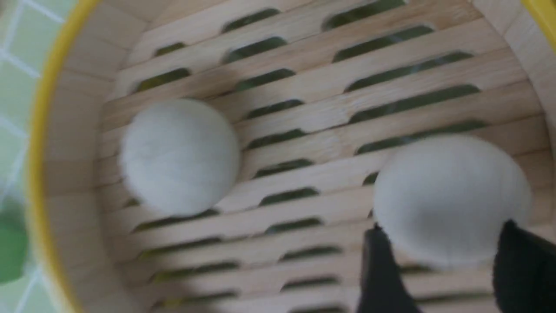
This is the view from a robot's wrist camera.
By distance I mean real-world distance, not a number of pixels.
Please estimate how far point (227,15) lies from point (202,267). Roughly 12.5cm in a straight line.
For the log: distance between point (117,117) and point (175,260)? They're about 8.1cm apart.
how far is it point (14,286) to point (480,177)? It's about 30.1cm.
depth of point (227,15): Somewhere near 18.8cm.
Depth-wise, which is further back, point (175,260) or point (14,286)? That would be point (14,286).
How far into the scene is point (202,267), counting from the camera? Maybe 20.3cm.
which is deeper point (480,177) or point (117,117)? Looks like point (117,117).
